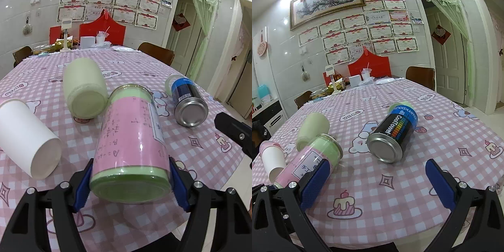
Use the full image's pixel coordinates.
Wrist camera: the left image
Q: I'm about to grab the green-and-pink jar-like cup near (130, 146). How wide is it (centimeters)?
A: Around 5.5 centimeters.
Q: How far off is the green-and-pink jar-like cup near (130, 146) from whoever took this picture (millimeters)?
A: Around 85 millimeters.
